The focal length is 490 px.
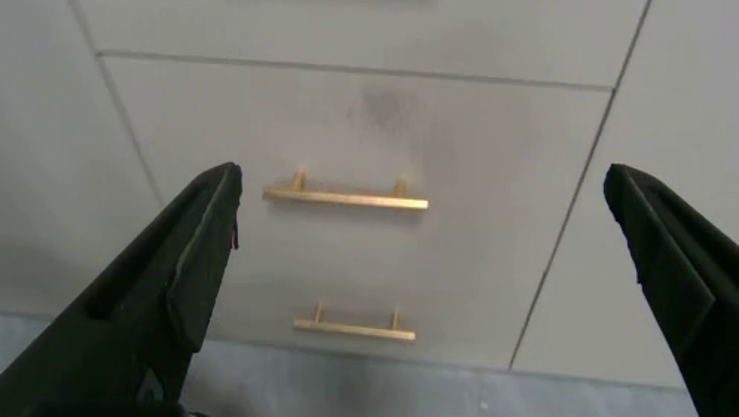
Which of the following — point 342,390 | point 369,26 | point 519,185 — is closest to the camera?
point 369,26

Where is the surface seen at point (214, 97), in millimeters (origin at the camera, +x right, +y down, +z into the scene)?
(-136, -98, 431)

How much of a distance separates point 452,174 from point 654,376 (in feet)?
1.719

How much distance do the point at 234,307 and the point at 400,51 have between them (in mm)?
499

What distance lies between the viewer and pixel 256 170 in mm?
496

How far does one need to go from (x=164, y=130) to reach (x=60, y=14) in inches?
4.88

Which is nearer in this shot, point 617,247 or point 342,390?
point 617,247

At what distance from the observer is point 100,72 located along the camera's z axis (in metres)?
0.421

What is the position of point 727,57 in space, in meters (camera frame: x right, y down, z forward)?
(0.276, -0.116, 0.355)

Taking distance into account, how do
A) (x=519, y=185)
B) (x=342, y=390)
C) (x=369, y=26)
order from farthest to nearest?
(x=342, y=390) → (x=519, y=185) → (x=369, y=26)

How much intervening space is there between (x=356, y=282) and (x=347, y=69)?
31.7cm

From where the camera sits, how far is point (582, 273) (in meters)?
0.571

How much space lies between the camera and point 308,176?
49.4cm

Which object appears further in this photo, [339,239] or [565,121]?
[339,239]

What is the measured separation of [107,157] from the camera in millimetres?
506

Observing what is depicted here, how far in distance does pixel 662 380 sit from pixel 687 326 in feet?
2.612

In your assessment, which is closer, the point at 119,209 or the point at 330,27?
the point at 330,27

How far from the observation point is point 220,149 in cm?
47.7

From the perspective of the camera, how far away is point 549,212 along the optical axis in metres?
0.506

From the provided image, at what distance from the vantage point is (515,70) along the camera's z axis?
38.2 cm

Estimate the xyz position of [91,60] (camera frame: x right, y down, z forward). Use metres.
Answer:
(-0.234, -0.125, 0.413)

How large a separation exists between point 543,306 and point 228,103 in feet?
1.524

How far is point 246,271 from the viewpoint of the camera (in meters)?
0.650
